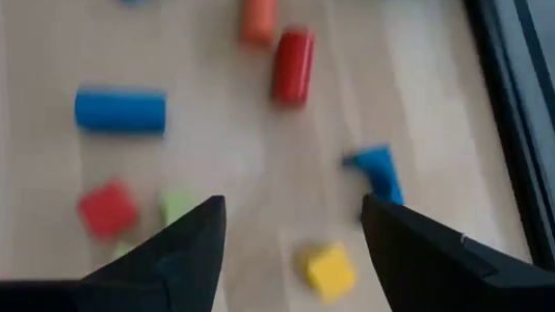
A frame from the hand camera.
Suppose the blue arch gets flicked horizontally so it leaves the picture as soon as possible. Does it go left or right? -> right
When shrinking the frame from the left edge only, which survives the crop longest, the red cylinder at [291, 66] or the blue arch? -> the blue arch
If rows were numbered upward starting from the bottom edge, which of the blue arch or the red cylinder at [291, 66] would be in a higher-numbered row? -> the red cylinder
